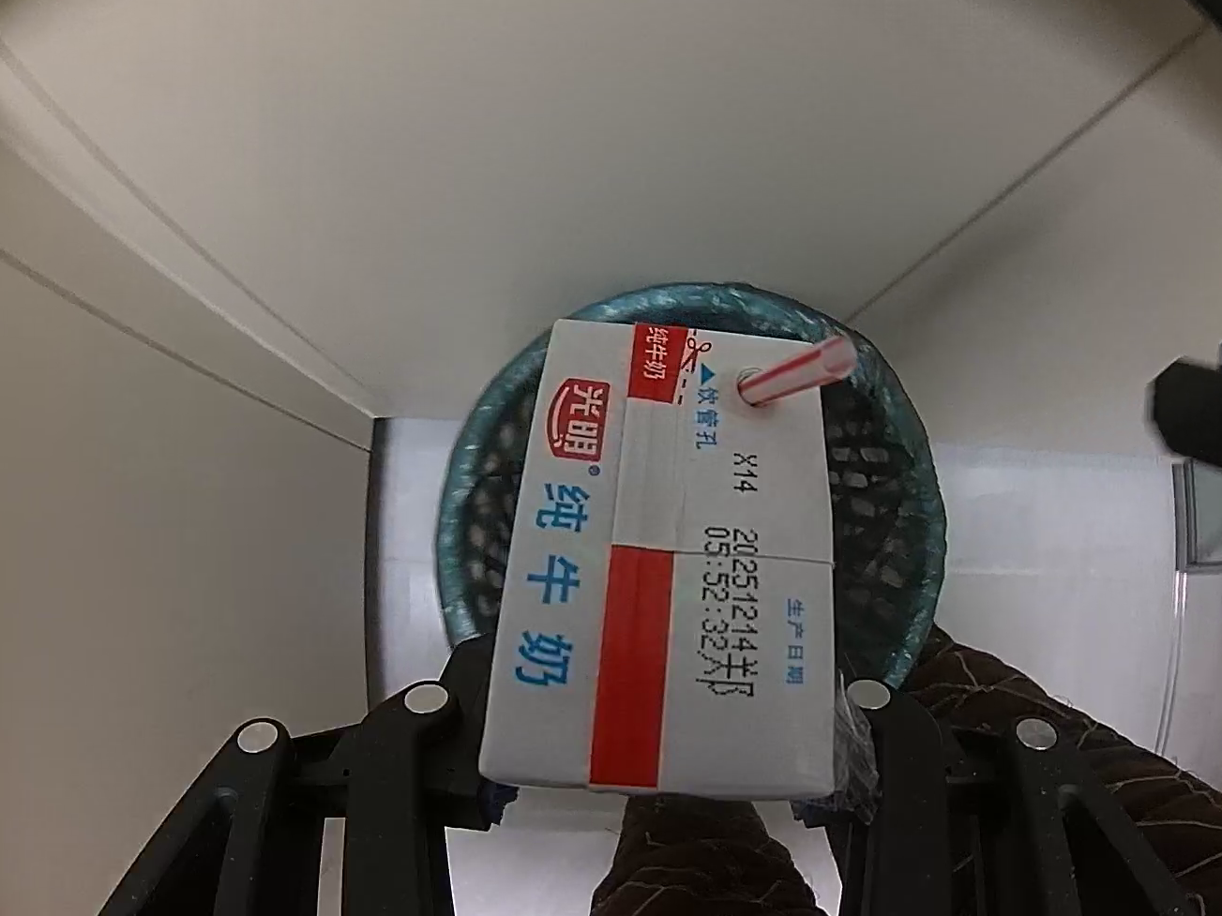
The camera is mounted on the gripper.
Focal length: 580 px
In the robot's view, is the milk carton located at [664, 589] wider than 2 cm?
1: No
2: Yes
2
To drag the red-and-white striped straw across to the milk carton located at [664, 589], does it go up or down in the image?
1: down
2: up
1
choose left or right: which way must the red-and-white striped straw move to be horizontally centred in the image?
1: right
2: left
2
